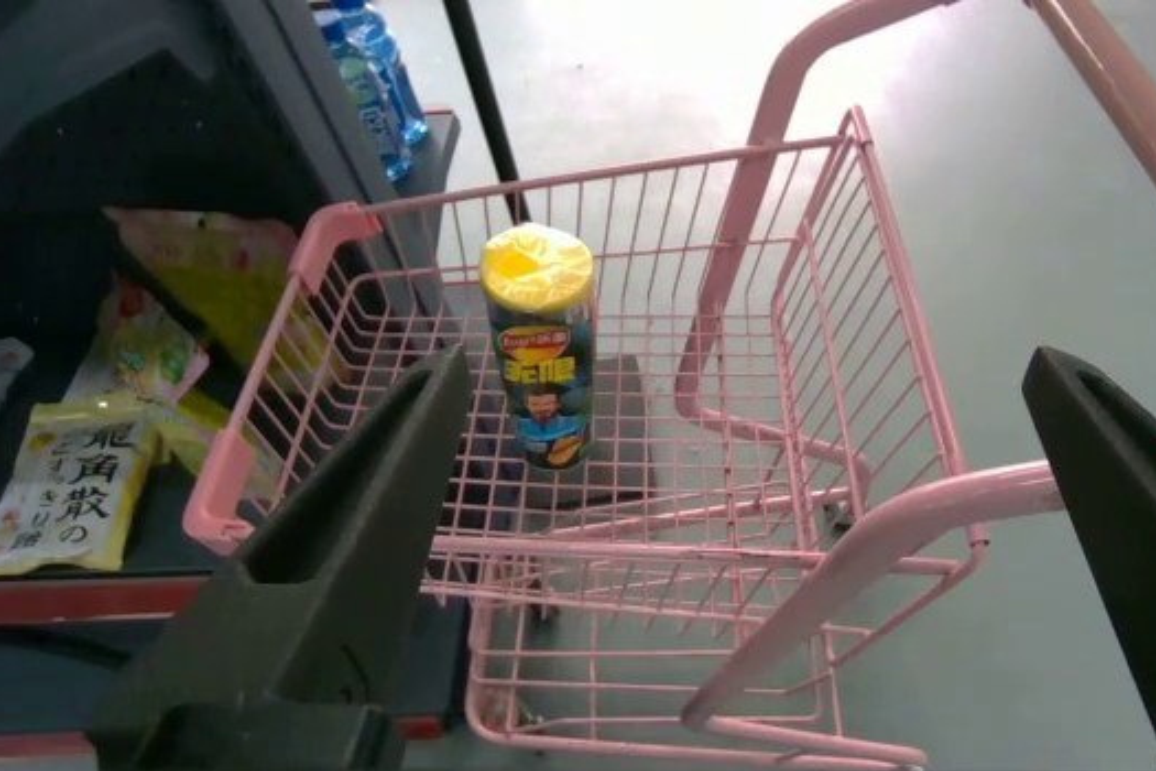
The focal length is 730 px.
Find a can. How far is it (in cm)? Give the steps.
Location: (538, 261)
Opposite edges: (493, 348), (592, 345)
Span in the image = √((592 - 493)² + (348 - 345)²) = 99 px
True span ≈ 6.2 cm
Distance from the camera = focal length · true span / span in the image = 730 · 6.2 / 99 = 45.7 cm
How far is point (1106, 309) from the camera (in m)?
1.456
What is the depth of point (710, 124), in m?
1.873
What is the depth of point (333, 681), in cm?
7.5
